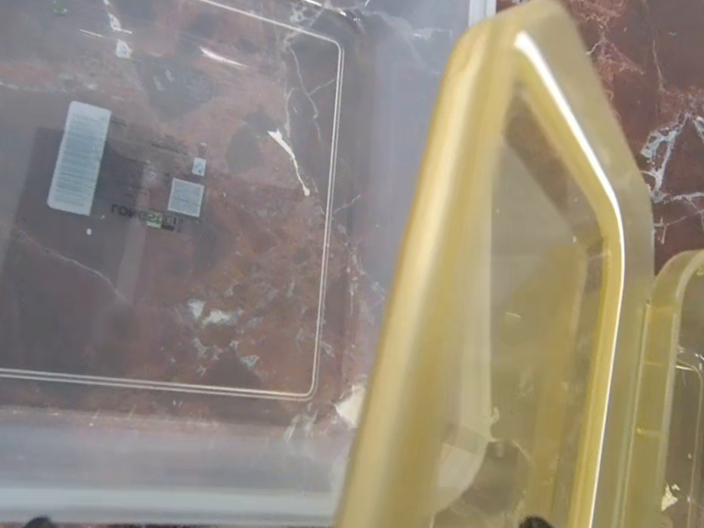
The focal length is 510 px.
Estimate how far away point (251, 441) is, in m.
0.176
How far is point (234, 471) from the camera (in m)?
0.171
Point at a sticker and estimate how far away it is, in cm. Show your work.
Location: (85, 132)
Endpoints: (67, 211), (92, 106)
Apparent size = √((92 - 67)² + (211 - 106)²) = 108 px
Real size ≈ 3.5 cm
Distance from the camera = focal length × real size / apparent size = 510 × 3.5 / 108 = 16.5 cm
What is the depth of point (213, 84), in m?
0.189
